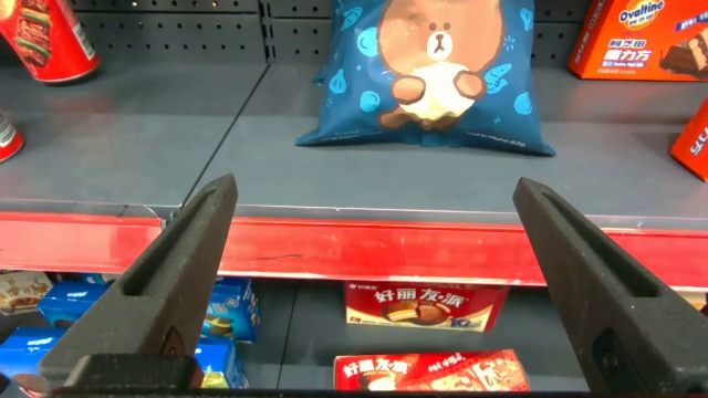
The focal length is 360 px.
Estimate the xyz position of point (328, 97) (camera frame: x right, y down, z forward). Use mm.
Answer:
(-19, -82, 295)

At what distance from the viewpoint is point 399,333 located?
25.56 inches

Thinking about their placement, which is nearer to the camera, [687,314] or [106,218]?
[687,314]

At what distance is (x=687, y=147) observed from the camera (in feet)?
0.947

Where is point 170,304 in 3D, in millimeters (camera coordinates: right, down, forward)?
(-38, 22, 76)

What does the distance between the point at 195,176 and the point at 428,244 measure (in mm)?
180

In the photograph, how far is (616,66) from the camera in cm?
43.4

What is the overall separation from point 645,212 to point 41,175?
0.440m

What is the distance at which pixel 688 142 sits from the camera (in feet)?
0.945

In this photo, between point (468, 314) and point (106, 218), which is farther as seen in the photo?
point (468, 314)

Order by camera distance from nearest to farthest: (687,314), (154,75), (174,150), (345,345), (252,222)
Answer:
(687,314), (252,222), (174,150), (154,75), (345,345)

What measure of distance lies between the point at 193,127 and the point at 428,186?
0.731 feet

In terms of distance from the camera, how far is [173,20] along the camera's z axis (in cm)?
44.9

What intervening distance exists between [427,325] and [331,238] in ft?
1.585

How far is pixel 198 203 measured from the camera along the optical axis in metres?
0.105

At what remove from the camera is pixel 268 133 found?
327 millimetres

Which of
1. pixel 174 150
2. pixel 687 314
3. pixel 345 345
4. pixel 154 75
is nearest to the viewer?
pixel 687 314

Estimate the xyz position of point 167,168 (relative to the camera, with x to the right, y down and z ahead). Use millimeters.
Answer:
(-144, -23, 284)

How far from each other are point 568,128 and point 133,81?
0.474 metres

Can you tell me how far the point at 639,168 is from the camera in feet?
0.951

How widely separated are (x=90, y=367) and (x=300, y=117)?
0.314 metres

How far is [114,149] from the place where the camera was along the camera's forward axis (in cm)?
30.6

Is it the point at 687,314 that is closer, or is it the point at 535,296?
the point at 687,314
